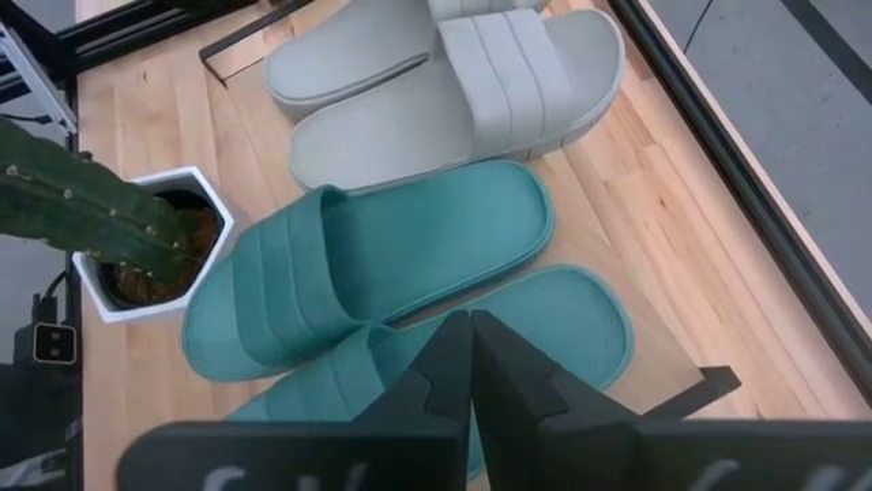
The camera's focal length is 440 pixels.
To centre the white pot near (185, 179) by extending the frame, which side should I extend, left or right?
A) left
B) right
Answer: A
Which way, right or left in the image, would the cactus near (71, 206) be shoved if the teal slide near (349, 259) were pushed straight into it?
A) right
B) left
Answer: B
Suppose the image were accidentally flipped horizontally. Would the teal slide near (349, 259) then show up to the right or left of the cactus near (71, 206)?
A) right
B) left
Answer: B
